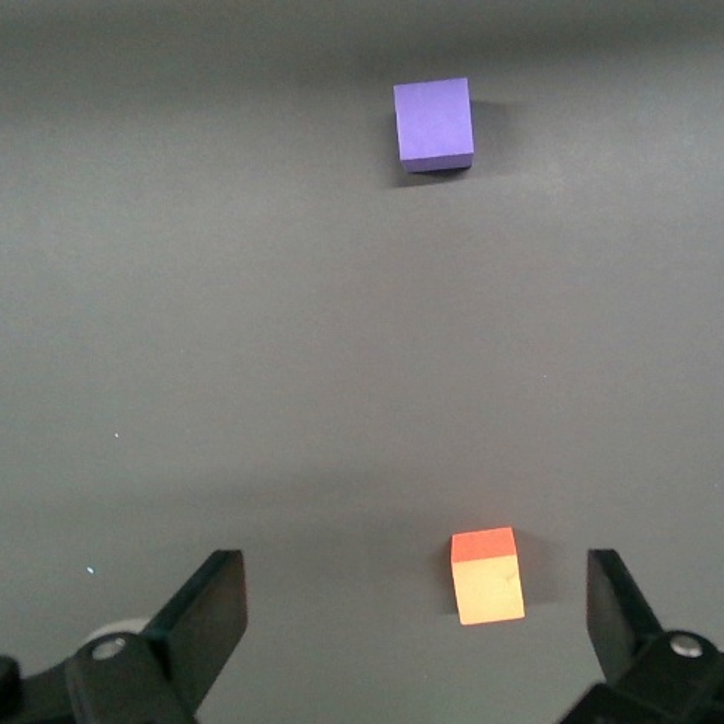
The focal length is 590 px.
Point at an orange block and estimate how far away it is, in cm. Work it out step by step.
Location: (484, 554)
Edges: (480, 532), (492, 620)
Apparent size = sqrt((492 - 480)**2 + (620 - 532)**2) = 89 px
Actual size ~ 8.2 cm
Depth = focal length * actual size / apparent size = 590 * 8.2 / 89 = 54.4 cm
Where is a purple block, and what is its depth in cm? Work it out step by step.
Location: (433, 119)
Edges: (397, 129), (470, 122)
Apparent size = sqrt((470 - 397)**2 + (129 - 122)**2) = 73 px
Actual size ~ 6.2 cm
Depth = focal length * actual size / apparent size = 590 * 6.2 / 73 = 50.1 cm
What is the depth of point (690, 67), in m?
0.522
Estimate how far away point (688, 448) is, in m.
0.575
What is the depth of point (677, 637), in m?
0.108
